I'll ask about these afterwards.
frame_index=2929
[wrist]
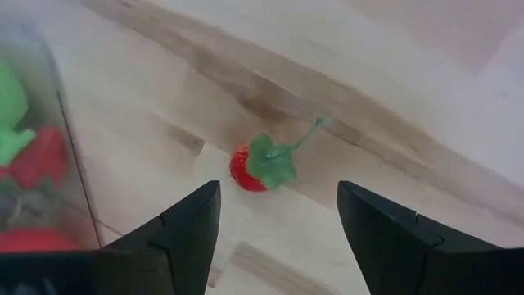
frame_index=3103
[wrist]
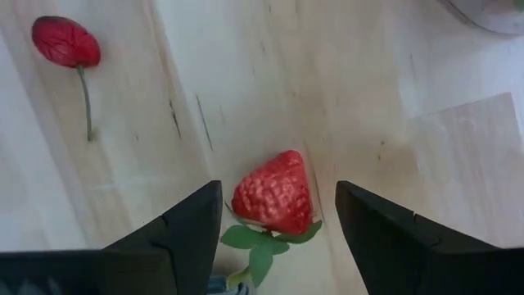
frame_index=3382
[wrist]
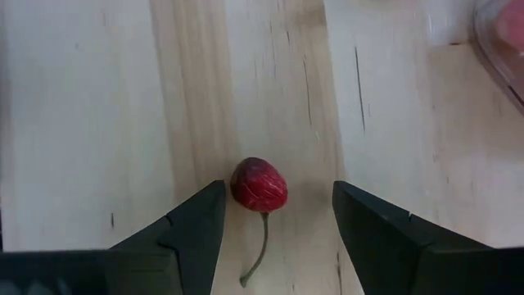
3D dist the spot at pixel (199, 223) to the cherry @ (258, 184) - 1.1 inches.
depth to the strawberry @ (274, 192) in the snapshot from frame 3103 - 3.8 inches.
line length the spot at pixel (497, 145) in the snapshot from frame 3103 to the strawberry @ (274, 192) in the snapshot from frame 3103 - 3.8 inches.
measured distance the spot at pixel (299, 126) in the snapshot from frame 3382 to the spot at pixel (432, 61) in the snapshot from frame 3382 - 2.6 inches.
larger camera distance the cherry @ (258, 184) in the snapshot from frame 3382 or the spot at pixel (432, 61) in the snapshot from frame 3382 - The spot at pixel (432, 61) in the snapshot from frame 3382.
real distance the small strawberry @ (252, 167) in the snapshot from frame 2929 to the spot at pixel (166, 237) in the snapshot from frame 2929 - 3.0 inches.
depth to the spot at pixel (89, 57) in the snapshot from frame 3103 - 4.3 inches.
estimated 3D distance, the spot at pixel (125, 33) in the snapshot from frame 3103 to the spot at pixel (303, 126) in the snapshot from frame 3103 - 3.4 inches.
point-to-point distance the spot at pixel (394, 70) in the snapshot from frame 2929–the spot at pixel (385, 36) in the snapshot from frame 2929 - 0.6 inches.
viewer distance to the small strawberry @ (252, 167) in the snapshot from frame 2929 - 5.3 inches.
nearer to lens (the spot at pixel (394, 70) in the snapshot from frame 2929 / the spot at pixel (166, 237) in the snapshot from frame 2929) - The spot at pixel (166, 237) in the snapshot from frame 2929.
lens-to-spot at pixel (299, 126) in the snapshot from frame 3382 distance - 4.3 inches.
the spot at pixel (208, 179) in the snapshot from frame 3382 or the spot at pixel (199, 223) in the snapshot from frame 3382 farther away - The spot at pixel (208, 179) in the snapshot from frame 3382.
